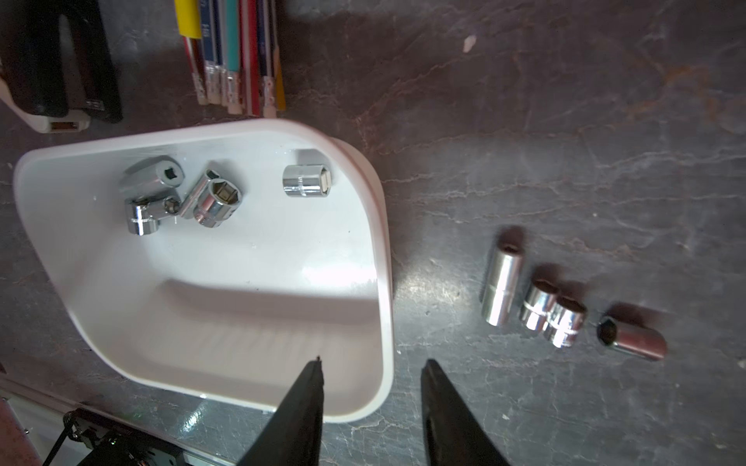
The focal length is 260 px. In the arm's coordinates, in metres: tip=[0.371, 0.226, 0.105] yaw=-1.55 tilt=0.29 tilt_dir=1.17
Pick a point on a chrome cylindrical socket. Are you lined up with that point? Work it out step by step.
Chrome cylindrical socket: at (540, 299)
Going straight down, the gripper lands at: (389, 314)
Gap right in the picture ≈ 0.081 m
Gap up in the picture ≈ -0.009 m (measured parallel to the ground, though from here the point appears above the landing spot)
Picture right, in the arm's axes = (cos(yaw), sin(yaw)) = (cos(-1.55), sin(-1.55)) = (0.021, -1.000)
Picture up, in the arm's axes = (-sin(yaw), cos(yaw)) = (1.000, 0.021)
Move = gap right × picture right + gap up × picture up = 0.081 × (0.021, -1.000) + (-0.009) × (1.000, 0.021) = (-0.007, -0.081) m
New position = tip + move = (0.371, 0.226) + (-0.007, -0.081) = (0.364, 0.145) m
Length of the move = √((-0.007)² + (-0.081)²) = 0.081 m
Lined up (within 0.02 m)? 0.081 ≥ 0.02, so no
